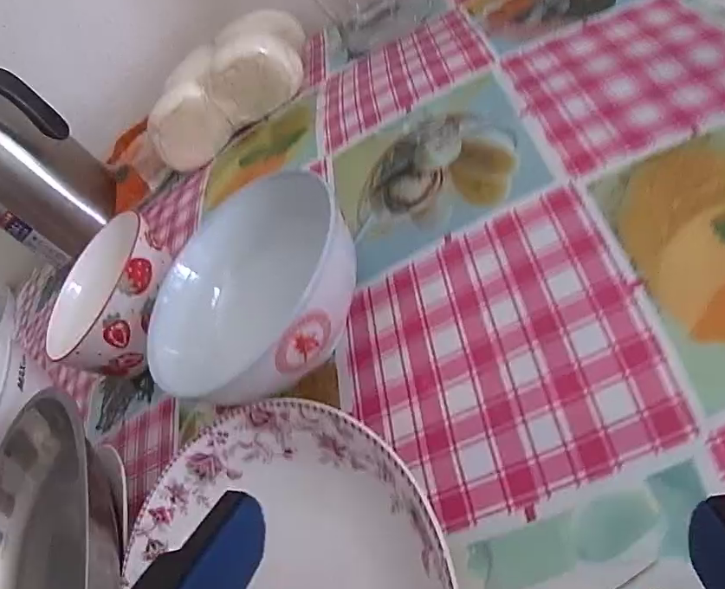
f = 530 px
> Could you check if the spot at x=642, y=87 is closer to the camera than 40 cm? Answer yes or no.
yes
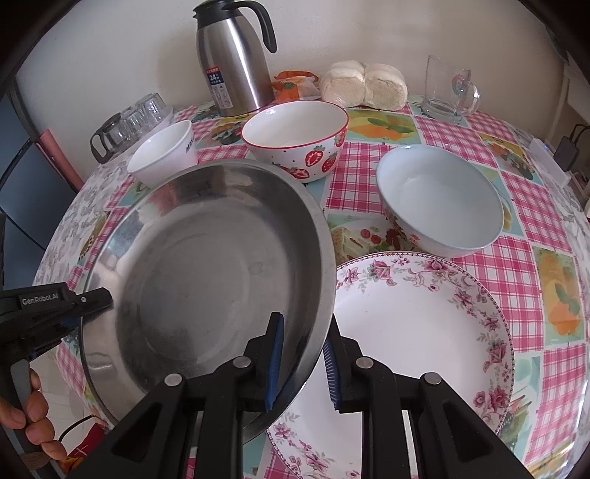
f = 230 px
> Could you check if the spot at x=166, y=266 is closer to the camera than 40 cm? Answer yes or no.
yes
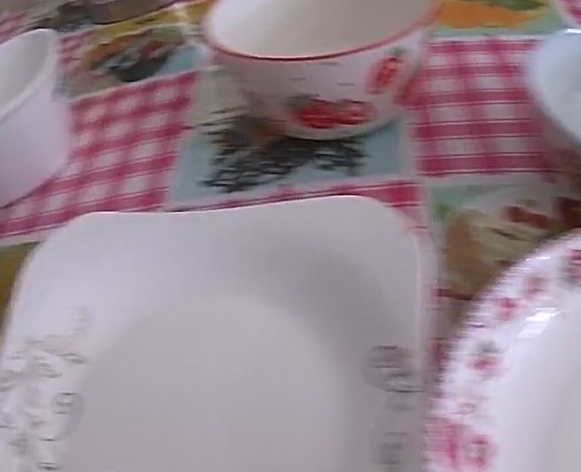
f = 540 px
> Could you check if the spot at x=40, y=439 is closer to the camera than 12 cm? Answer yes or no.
no
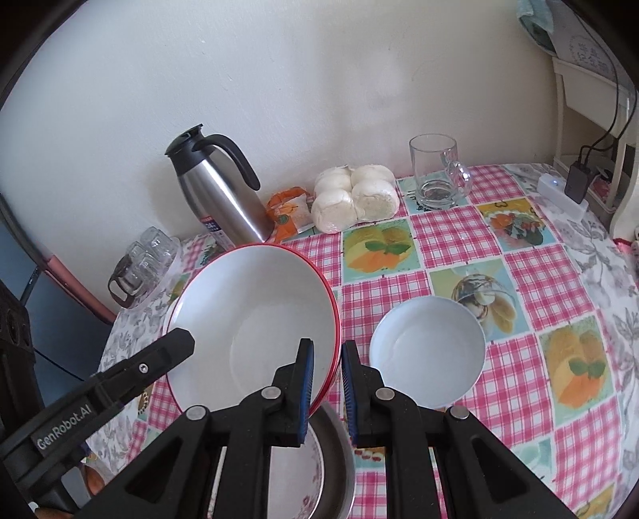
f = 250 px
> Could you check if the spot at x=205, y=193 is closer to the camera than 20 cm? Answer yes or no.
no
